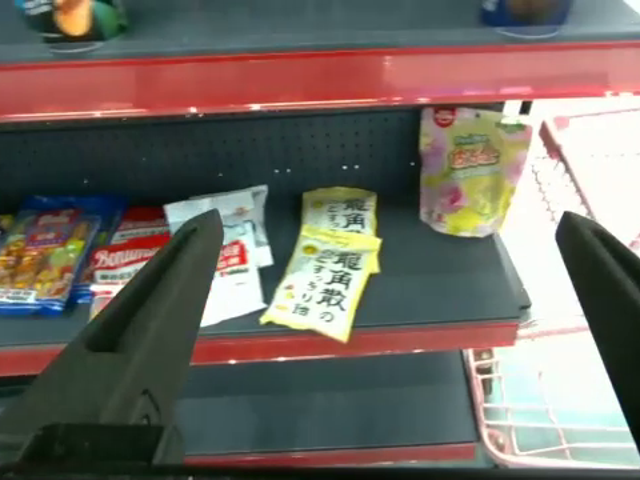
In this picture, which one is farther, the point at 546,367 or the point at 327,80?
the point at 546,367

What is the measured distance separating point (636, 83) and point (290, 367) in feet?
2.845

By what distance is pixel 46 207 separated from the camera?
2.656 feet

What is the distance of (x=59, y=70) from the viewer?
0.332 m

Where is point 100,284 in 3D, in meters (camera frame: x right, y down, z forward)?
(-0.329, 0.068, 0.686)

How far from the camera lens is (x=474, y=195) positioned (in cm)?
68.5

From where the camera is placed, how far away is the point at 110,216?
803 mm

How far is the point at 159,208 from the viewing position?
826mm

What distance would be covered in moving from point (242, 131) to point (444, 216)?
363mm

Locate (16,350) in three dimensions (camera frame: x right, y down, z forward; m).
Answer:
(-0.436, 0.159, 0.666)

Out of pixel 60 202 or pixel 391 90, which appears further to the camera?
pixel 60 202

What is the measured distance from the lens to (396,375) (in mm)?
982

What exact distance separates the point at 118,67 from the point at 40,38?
0.064 m

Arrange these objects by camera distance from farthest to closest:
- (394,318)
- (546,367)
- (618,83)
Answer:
(546,367), (394,318), (618,83)

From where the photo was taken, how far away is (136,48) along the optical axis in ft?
1.073

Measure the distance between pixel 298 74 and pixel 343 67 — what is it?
0.034 m

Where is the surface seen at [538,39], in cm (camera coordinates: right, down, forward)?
(15.8, -14.5, 30.5)

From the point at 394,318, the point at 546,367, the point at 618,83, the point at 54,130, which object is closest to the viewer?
the point at 618,83

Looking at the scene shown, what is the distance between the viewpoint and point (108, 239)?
0.778 m

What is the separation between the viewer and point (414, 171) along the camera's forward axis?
0.778 m

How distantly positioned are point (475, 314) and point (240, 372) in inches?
23.48

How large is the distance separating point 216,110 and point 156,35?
0.231 ft

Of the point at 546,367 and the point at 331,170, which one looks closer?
the point at 331,170
